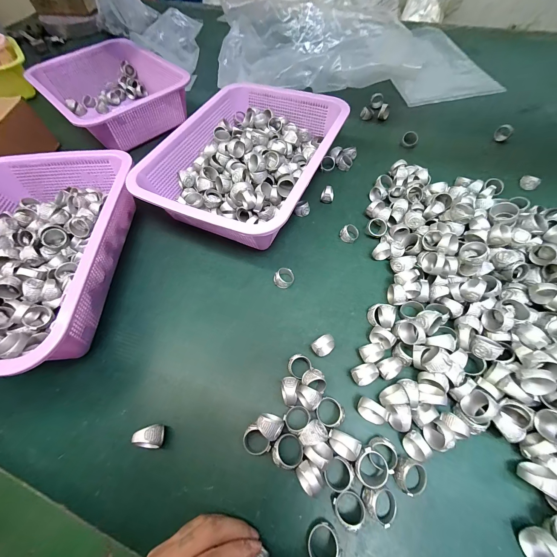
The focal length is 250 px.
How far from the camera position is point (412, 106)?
51.9 centimetres

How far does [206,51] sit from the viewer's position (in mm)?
707

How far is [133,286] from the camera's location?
332mm

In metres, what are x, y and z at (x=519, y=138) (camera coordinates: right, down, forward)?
(0.435, -0.251, 0.455)

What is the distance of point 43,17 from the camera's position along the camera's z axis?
0.756 m

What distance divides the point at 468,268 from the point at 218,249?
315 mm

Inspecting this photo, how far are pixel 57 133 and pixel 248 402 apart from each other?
686mm

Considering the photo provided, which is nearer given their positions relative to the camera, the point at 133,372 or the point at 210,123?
the point at 133,372

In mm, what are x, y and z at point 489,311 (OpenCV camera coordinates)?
(228, 35, 272)

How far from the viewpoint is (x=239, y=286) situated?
33.4 cm

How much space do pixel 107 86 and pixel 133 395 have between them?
0.677m

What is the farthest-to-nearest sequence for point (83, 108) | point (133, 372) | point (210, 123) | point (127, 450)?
point (83, 108) → point (210, 123) → point (133, 372) → point (127, 450)

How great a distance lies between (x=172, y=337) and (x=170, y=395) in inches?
2.50

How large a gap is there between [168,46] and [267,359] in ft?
2.710

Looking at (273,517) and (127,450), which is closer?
(273,517)

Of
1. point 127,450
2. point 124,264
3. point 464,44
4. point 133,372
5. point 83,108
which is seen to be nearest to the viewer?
point 127,450

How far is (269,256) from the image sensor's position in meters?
0.351

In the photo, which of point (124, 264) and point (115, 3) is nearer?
point (124, 264)

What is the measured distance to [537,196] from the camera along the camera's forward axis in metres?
0.386

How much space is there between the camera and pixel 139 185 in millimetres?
334

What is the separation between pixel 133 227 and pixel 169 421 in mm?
282

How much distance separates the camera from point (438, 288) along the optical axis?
0.290 m

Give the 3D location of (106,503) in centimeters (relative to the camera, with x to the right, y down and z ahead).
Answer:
(-15.1, 19.7, 22.2)
